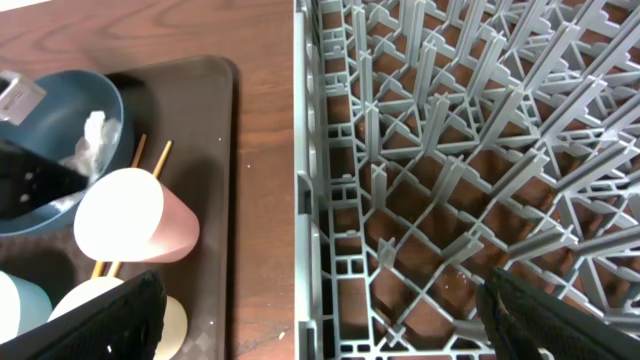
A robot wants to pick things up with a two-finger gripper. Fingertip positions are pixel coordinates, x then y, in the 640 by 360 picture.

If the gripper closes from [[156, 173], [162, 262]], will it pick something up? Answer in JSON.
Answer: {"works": true}

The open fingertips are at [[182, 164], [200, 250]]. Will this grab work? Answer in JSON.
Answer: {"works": false, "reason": "slips"}

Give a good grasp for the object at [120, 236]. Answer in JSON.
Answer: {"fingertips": [[114, 272], [166, 177]]}

